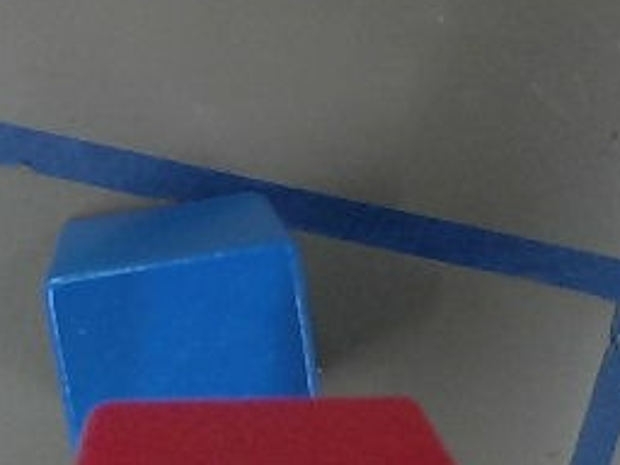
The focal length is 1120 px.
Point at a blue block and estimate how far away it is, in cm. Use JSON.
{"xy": [175, 303], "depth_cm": 21.2}
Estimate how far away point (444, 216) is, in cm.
26.2
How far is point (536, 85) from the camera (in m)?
0.259
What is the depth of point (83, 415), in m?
0.214
